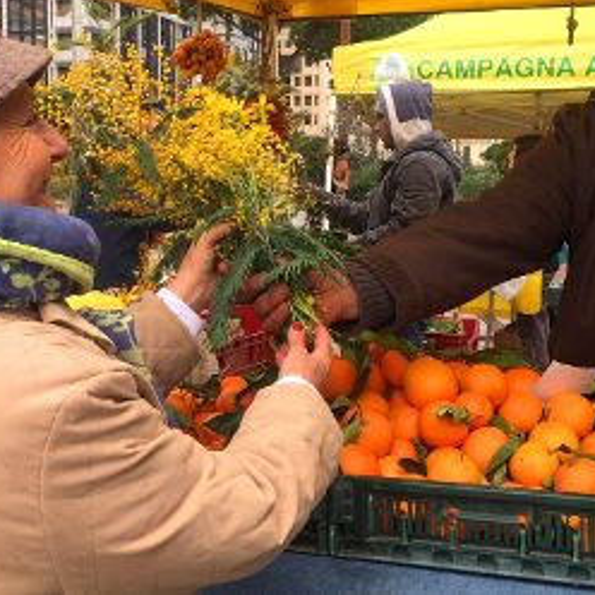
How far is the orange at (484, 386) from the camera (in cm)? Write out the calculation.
Edges: (465, 370), (507, 392)
True span ≈ 10.3 cm
Span in pixels = sqrt((507 - 465)^2 + (392 - 370)^2) = 47 px
Focal length ≈ 1010 px
Depth = focal length * true span / span in pixels = 1010 * 10.3 / 47 = 221.3 cm
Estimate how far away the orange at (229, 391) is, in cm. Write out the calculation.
Edges: (238, 375), (220, 411)
True span ≈ 9.1 cm
Span in pixels = sqrt((238 - 220)^2 + (411 - 375)^2) = 40 px
Depth = focal length * true span / span in pixels = 1010 * 9.1 / 40 = 229.8 cm
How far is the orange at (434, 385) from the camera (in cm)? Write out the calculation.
Edges: (402, 382), (458, 382)
True span ≈ 12.1 cm
Span in pixels = 458 - 402 = 56 px
Depth = focal length * true span / span in pixels = 1010 * 12.1 / 56 = 218.2 cm
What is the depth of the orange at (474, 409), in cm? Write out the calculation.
Edges: (465, 391), (484, 426)
True span ≈ 8.2 cm
Span in pixels = sqrt((484 - 465)^2 + (426 - 391)^2) = 40 px
Depth = focal length * true span / span in pixels = 1010 * 8.2 / 40 = 207.1 cm
